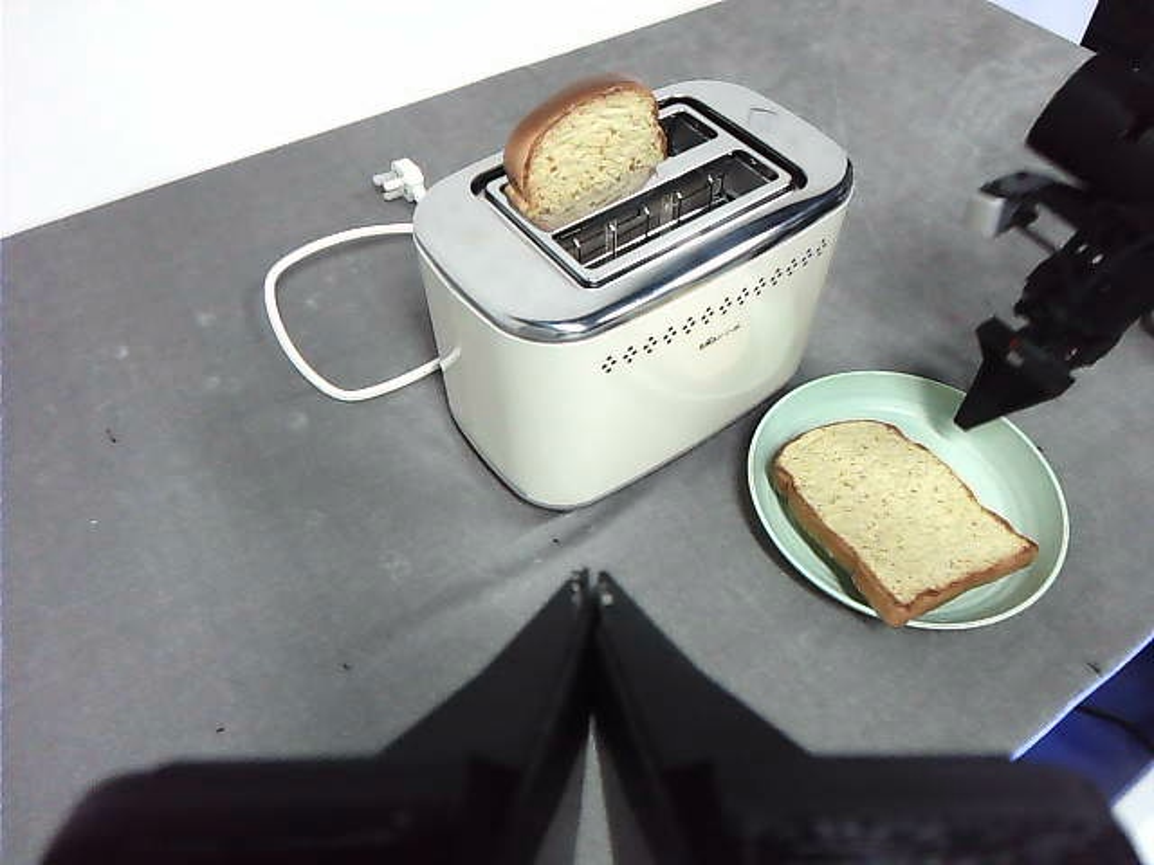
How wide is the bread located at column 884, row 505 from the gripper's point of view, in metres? 0.132 m.
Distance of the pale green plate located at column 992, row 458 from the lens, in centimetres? 56.0 cm.
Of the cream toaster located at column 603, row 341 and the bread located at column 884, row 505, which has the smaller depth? The cream toaster.
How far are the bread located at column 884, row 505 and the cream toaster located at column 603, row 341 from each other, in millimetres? 219 mm.
